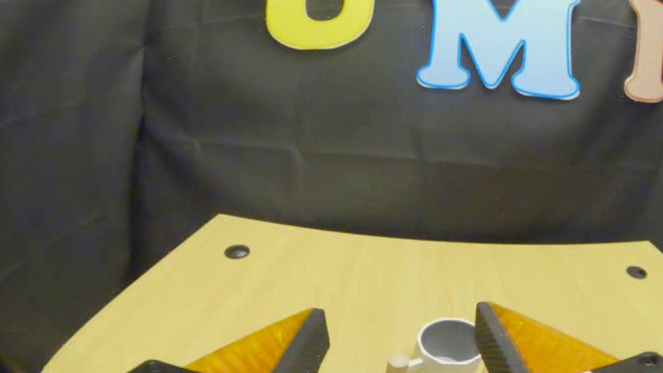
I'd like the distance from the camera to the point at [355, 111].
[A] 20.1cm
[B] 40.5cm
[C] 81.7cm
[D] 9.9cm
C
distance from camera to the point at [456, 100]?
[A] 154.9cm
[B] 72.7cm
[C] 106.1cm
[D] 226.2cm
B
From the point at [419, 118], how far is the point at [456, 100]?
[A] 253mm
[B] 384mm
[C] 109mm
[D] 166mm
C
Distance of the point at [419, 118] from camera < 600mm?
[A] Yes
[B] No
B
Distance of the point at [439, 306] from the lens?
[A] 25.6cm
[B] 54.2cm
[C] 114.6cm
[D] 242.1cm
B
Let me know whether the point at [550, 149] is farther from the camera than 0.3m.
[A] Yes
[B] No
A
